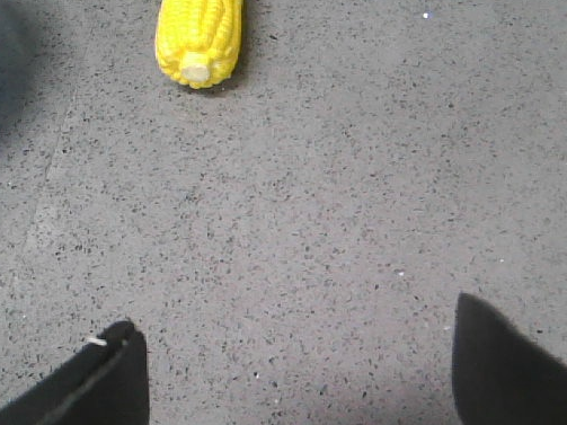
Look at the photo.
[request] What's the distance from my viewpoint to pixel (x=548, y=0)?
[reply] Approximately 38.8 cm
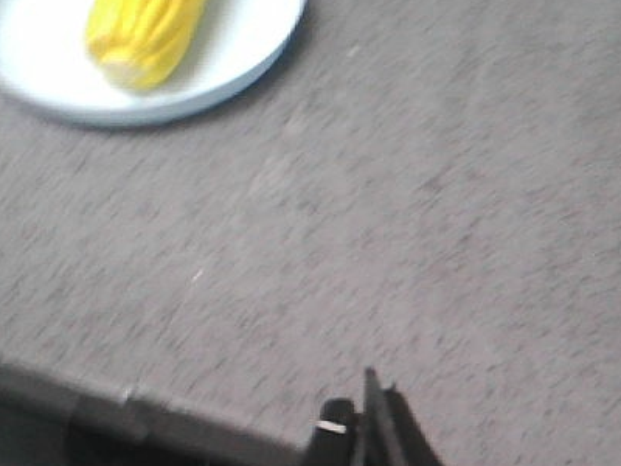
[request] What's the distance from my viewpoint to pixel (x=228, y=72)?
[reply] Approximately 42.3 cm
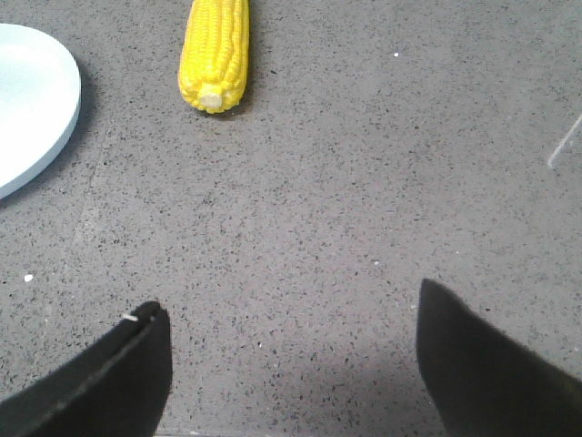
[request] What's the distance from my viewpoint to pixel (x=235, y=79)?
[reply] Approximately 32.5 cm
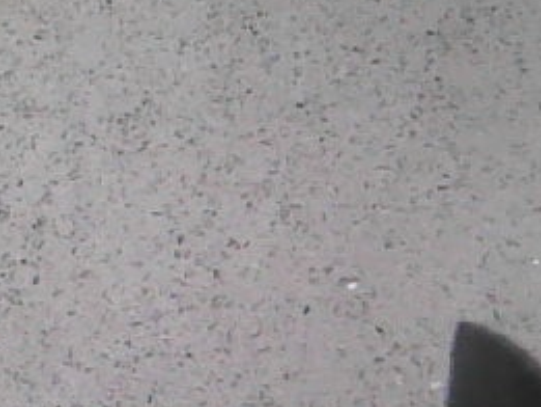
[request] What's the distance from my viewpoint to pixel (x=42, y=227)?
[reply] Approximately 29.2 cm
